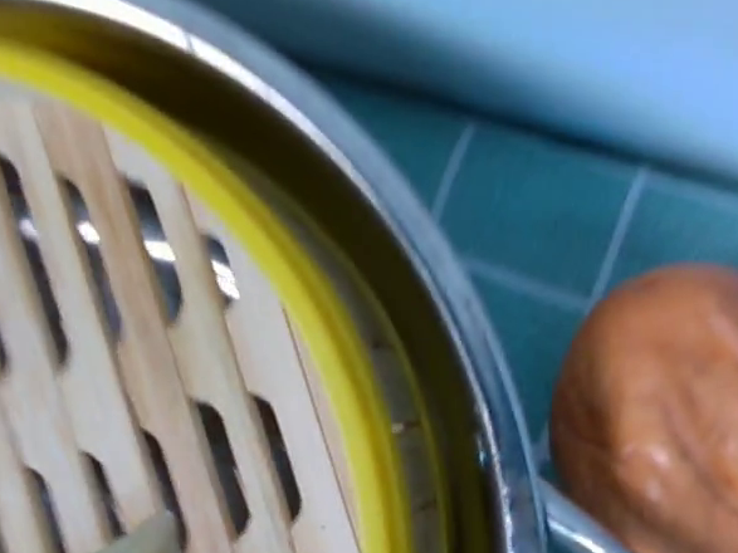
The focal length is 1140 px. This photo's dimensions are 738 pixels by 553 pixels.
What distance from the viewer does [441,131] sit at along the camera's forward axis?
0.32m

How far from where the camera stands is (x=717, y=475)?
241mm

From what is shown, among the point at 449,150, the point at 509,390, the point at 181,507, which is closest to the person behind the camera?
the point at 509,390

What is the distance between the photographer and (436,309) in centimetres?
22.5

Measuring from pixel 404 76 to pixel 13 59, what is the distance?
10.2 cm

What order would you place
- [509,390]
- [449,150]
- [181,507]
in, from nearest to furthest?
[509,390]
[181,507]
[449,150]

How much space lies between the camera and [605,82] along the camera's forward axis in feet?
0.84

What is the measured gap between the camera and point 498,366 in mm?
220

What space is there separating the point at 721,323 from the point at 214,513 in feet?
0.40

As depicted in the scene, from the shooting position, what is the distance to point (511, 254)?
0.31m

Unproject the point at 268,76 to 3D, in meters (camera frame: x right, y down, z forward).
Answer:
(-0.021, -0.042, 0.243)

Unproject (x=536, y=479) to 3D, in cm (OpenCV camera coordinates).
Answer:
(3.2, 3.9, 21.6)

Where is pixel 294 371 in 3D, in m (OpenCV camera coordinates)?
(-0.016, 0.021, 0.248)

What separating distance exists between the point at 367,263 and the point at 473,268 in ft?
0.26

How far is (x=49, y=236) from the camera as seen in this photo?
27.8 centimetres

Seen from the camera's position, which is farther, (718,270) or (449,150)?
(449,150)

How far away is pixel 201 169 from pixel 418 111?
0.11m

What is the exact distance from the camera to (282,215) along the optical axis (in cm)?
23.8

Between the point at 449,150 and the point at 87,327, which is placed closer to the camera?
the point at 87,327

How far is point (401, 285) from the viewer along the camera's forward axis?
0.764 feet

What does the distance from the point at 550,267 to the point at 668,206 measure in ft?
0.12
